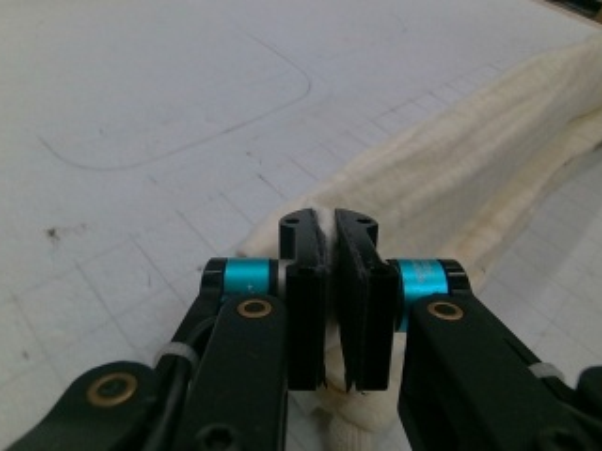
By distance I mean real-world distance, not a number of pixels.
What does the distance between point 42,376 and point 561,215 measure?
0.709 feet

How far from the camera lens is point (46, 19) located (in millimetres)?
232

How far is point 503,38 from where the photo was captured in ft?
1.106

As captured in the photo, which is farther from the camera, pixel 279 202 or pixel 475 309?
pixel 279 202

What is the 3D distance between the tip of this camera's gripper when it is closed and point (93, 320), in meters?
0.071

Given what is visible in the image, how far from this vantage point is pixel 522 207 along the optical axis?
0.189 metres

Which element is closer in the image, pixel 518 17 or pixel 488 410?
pixel 488 410

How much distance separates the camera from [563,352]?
0.144 m

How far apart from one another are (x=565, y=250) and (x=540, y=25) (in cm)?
29.6

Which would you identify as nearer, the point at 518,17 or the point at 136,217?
the point at 136,217

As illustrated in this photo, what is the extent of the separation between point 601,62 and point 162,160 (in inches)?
9.55

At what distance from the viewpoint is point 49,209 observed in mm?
144

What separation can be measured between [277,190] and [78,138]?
3.50 inches

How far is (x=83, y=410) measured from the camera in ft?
0.167

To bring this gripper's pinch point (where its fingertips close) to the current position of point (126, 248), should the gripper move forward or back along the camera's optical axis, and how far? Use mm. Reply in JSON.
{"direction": "forward", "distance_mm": 25}

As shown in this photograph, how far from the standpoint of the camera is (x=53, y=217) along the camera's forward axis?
0.466 ft

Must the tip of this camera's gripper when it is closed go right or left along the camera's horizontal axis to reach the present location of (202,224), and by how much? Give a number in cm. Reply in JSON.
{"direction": "left", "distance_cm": 4.2}

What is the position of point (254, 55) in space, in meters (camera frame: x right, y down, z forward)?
(-0.028, -0.103, 0.246)

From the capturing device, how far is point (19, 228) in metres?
0.136

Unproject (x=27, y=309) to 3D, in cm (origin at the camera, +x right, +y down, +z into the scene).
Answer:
(-8.2, 2.5, 11.9)

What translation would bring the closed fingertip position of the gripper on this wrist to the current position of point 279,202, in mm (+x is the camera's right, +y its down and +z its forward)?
(-14, -17, 54)

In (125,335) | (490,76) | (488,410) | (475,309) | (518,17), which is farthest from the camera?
(518,17)

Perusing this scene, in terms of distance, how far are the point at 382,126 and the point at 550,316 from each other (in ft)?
0.388

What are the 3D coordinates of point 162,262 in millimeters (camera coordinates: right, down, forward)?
(-48, 13, 138)

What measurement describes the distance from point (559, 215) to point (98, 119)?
0.714 ft

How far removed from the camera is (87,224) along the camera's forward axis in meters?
0.142

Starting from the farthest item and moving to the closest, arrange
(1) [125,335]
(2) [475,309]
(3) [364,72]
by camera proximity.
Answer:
(3) [364,72] > (1) [125,335] > (2) [475,309]
